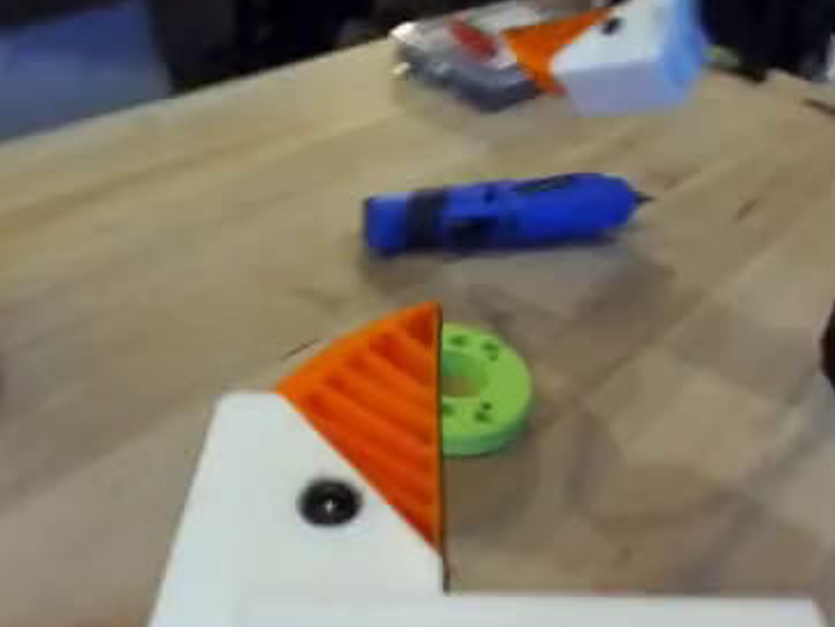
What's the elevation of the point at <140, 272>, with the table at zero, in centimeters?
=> ~0.0 centimeters
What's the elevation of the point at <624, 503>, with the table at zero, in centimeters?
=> ~0.0 centimeters
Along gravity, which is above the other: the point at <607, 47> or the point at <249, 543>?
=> The point at <249, 543>
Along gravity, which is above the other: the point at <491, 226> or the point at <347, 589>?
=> The point at <347, 589>
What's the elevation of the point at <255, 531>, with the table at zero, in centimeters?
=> ~25.5 centimeters
